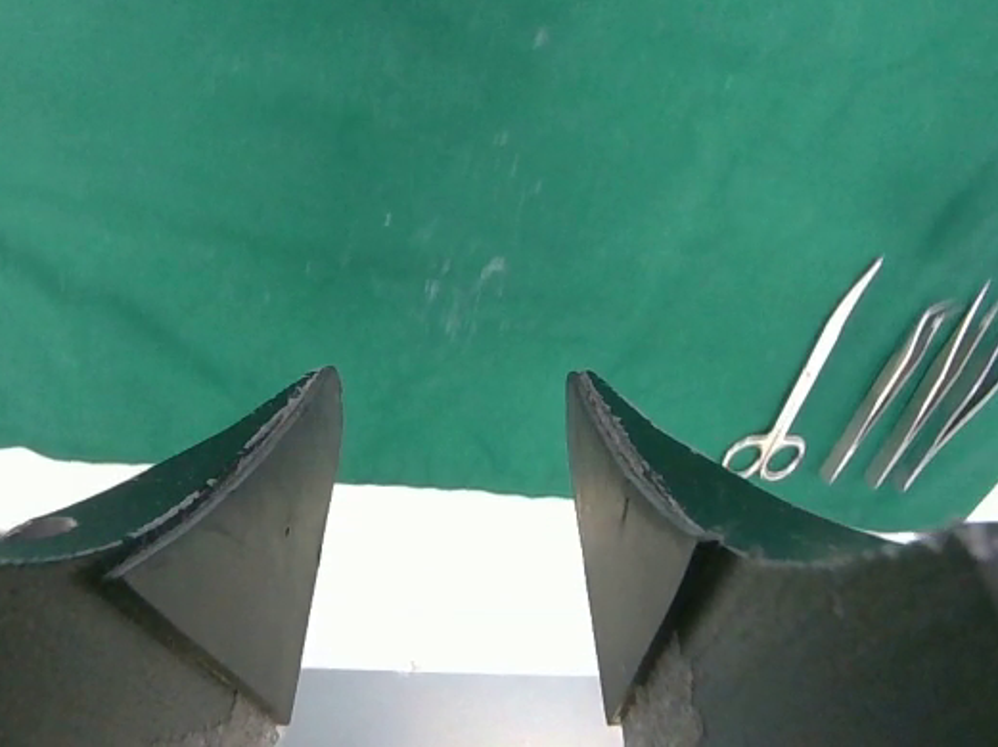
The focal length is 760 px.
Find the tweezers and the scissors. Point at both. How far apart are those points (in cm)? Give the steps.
Tweezers: at (903, 362), depth ≈ 37.8 cm
Scissors: at (767, 445), depth ≈ 39.0 cm
Offset in the image plane ≈ 7.8 cm
Depth offset = 39.0 − 37.8 = 1.2 cm
Straight-line distance = √(offset in the image plane² + depth offset²) = √(7.8² + 1.2²) = 7.9 cm
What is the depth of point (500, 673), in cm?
44.5
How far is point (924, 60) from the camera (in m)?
0.294
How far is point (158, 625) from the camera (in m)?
0.066
